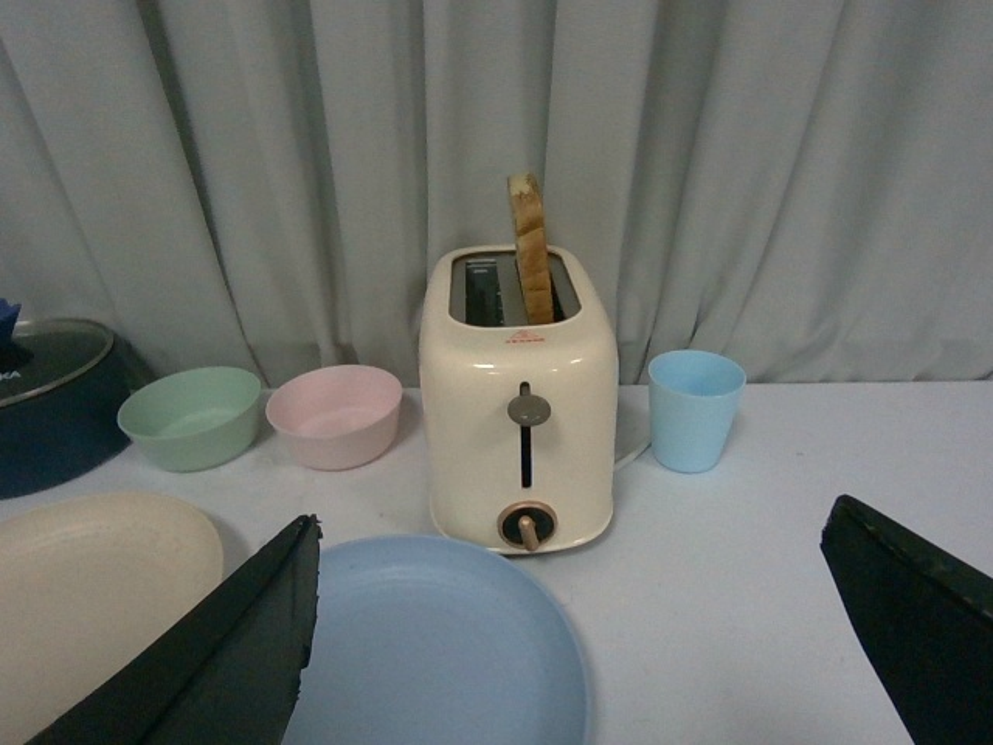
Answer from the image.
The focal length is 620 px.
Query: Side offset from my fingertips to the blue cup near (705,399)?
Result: Right: 14.6 cm.
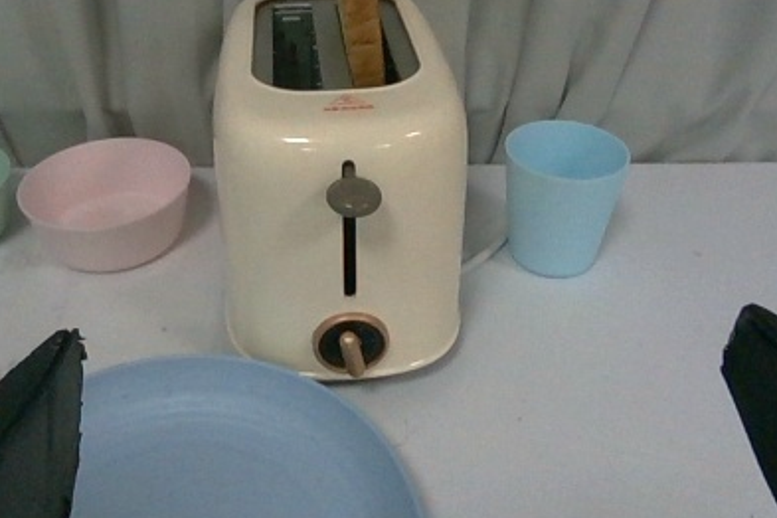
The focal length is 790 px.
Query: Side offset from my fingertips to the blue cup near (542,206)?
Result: Right: 13.3 cm.
